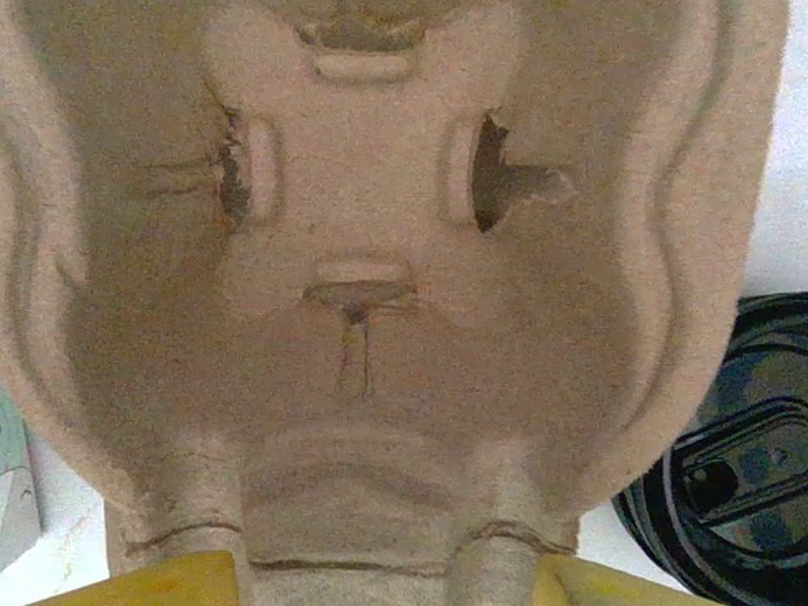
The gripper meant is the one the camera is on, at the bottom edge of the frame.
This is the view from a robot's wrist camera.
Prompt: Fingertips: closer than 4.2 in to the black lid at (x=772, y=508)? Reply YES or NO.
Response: NO

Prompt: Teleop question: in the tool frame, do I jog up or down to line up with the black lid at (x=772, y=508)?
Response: down

